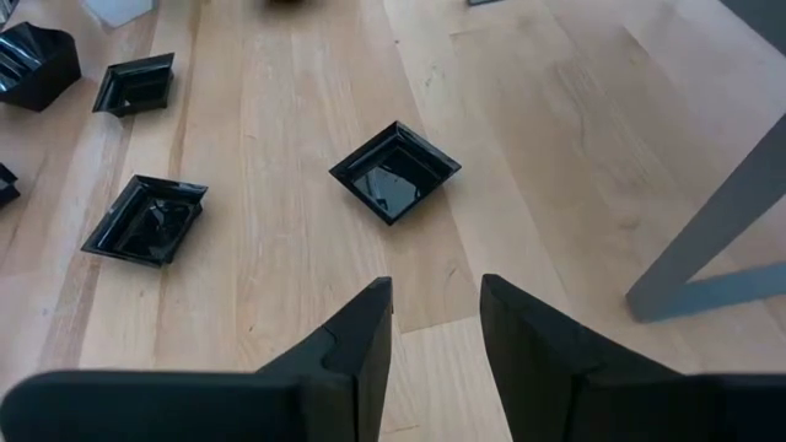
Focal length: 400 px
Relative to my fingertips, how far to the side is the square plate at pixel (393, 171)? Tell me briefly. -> 0.012 m left, roughly.
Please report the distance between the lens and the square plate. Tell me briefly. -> Maybe 0.272 m.
